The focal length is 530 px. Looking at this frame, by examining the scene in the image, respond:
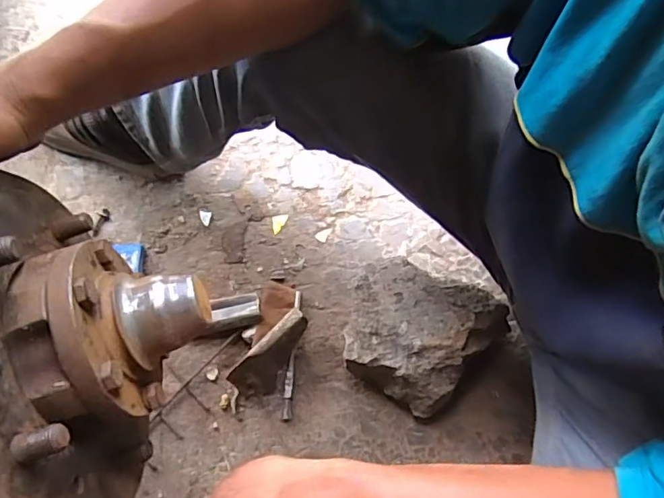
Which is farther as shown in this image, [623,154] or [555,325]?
[555,325]

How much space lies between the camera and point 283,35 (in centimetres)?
37.7

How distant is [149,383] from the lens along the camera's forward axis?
0.332 metres

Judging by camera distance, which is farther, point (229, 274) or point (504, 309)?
point (229, 274)

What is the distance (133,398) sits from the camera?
1.033ft

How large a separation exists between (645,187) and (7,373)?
32.7cm

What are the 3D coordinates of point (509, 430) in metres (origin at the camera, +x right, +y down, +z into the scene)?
(0.226, 0.231, 0.679)

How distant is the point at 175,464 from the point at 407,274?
1.269 ft

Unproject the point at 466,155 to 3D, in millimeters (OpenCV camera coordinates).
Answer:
(119, -83, 473)

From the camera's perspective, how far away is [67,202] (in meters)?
0.800

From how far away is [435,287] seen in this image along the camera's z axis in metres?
0.650

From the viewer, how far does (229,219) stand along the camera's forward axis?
0.786 metres

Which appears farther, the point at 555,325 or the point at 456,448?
the point at 456,448

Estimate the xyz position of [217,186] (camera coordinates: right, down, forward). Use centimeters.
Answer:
(-17.2, -9.4, 80.2)

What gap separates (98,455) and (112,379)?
9.1 centimetres

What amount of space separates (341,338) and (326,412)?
99mm

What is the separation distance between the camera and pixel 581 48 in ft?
0.871

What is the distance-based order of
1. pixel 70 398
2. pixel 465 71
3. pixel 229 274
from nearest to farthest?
1. pixel 70 398
2. pixel 465 71
3. pixel 229 274

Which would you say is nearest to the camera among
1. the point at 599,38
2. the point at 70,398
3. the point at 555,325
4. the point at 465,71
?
the point at 599,38

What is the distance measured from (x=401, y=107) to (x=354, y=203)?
32.9cm

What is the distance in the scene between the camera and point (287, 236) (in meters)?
0.777

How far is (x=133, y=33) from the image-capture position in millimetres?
326

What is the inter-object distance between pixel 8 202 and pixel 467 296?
1.614 feet
